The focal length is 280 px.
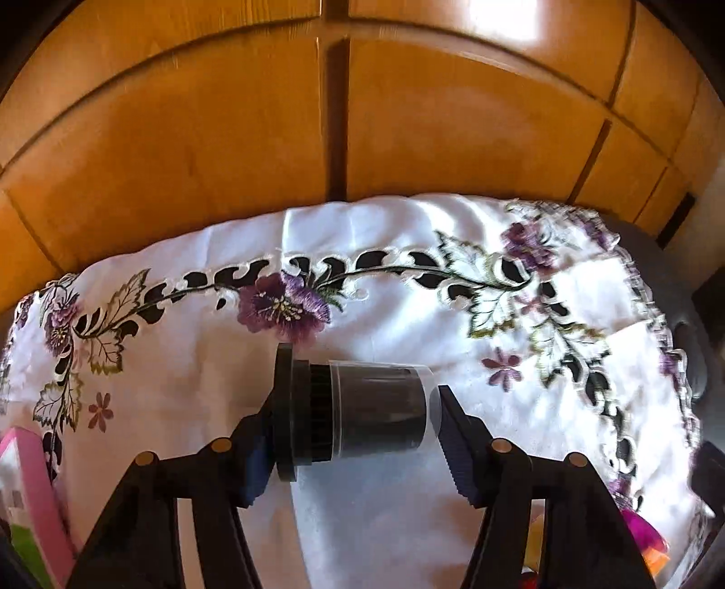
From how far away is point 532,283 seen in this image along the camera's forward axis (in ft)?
0.630

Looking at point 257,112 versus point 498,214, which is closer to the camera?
point 257,112

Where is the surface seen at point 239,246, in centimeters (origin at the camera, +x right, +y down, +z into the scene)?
(-9.3, -5.4, 19.4)

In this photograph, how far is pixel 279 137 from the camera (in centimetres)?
20.4

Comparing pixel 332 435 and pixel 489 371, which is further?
pixel 489 371

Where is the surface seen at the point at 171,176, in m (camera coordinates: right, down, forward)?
(-0.179, -0.133, 0.195)

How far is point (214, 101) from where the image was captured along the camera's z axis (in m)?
0.154

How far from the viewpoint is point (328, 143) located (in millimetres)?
222

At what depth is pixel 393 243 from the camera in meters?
0.201

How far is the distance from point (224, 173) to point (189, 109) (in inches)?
3.02

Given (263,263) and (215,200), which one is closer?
(263,263)

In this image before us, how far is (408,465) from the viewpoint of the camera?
12.5 cm

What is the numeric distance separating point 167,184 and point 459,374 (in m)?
0.296

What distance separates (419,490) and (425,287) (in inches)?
4.93

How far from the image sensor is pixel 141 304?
162mm

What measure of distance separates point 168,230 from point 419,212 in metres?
0.260

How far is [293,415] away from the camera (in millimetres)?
91

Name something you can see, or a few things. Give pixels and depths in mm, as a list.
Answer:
- black-capped jar [354,410]: 99 mm
